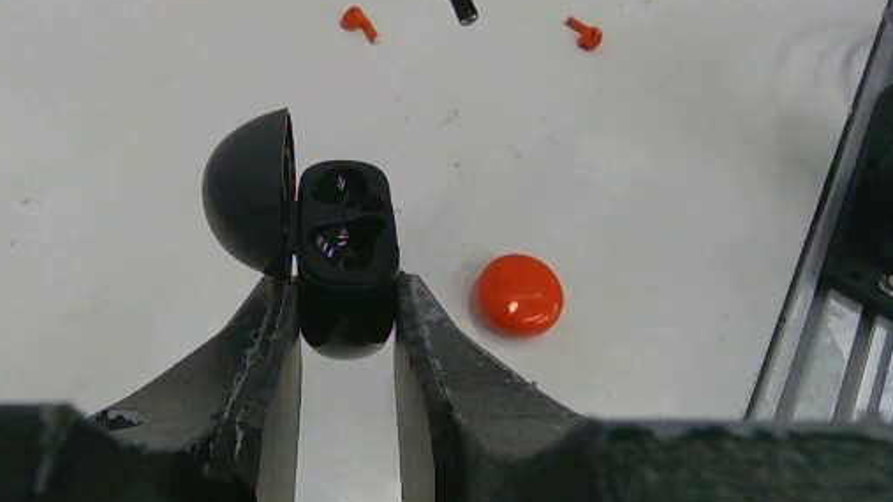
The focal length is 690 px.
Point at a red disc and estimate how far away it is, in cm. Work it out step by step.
Pixel: (518, 293)
Endpoints: (476, 295), (562, 295)
Apparent span = 562 - 476 = 86 px
True span ~ 4.8 cm
Distance from the camera = focal length * true span / apparent span = 690 * 4.8 / 86 = 38.5 cm
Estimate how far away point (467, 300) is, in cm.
40.1
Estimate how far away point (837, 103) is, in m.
0.506
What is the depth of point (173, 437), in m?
0.065
